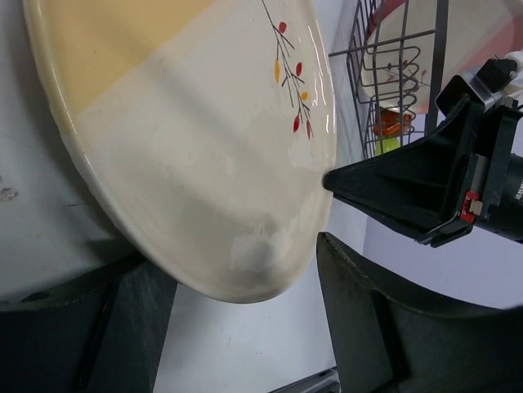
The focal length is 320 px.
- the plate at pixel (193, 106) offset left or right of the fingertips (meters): left 0.024
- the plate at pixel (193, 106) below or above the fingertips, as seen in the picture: above
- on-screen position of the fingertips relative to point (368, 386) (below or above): above
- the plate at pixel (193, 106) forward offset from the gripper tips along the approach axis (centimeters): 3.9
